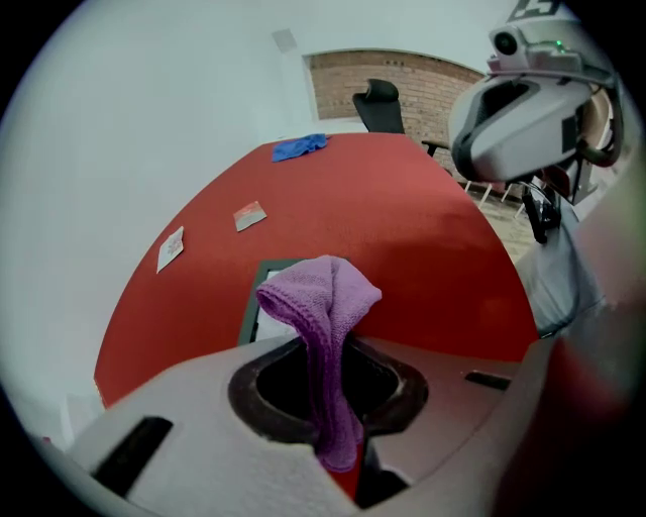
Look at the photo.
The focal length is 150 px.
<question>Give the depth of the cloth at column 321, row 302 relative to the camera.</question>
<answer>0.098 meters.</answer>
<question>Figure out whether pixel column 207, row 230 or pixel column 223, row 332 is nearer the camera.</question>
<answer>Pixel column 223, row 332.</answer>
<question>Quick one: depth of pixel column 309, row 296?</question>
<answer>0.097 meters.</answer>
<question>What distance separates pixel column 304, row 232 from the camera?</question>
<answer>0.233 meters.</answer>
<question>Of the two, pixel column 361, row 236 and pixel column 403, row 199, which is closest to the camera?</question>
<answer>Pixel column 361, row 236.</answer>
<question>Say the depth of pixel column 435, row 205.</question>
<answer>0.235 meters.</answer>
